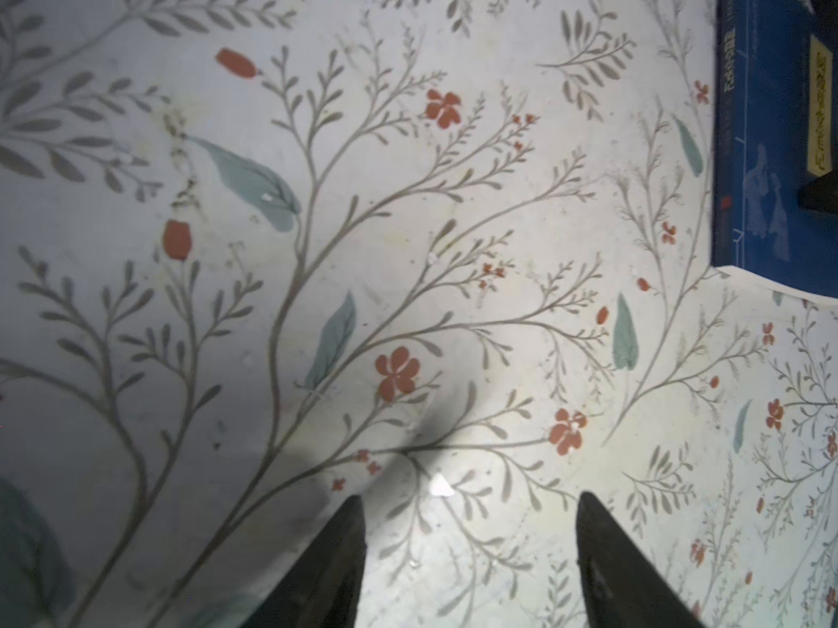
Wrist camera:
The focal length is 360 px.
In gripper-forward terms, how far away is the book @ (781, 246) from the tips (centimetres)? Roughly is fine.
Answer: about 14 centimetres
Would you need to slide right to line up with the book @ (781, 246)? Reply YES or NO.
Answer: YES
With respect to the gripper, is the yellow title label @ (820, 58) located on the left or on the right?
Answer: right
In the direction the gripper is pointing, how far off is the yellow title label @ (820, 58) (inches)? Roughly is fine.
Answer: about 9 inches
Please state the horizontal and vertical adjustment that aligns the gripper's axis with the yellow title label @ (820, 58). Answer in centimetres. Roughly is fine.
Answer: 24 centimetres to the right; 12 centimetres up
